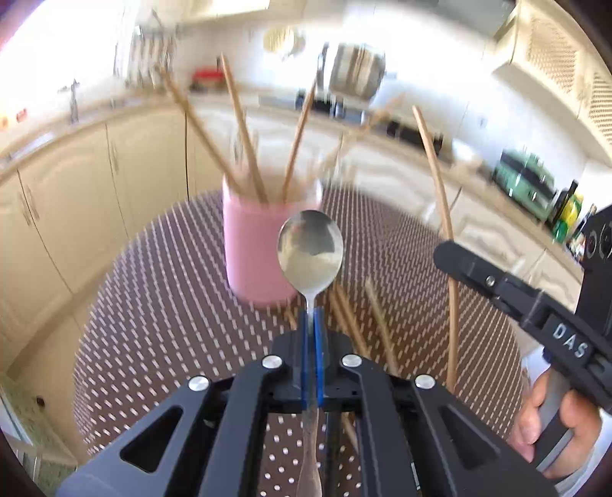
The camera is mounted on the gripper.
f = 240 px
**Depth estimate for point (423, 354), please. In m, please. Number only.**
0.207

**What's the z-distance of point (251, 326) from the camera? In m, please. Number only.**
0.201

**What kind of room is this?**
A kitchen.

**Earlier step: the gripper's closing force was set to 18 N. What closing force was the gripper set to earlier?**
The gripper's closing force was set to 18 N.

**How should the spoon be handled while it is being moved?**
Keep a firm grip on its handle and move it slowly so it doesn't slip or knock anything over.

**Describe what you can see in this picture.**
A hand-held gripper with black jaws is holding a metal spoon above a round table with a polka-dot cover. A pink cup with thin wooden sticks in it stands on the table, and more sticks lie nearby. Cream cabinets, a countertop and a large metal pot are in the background.

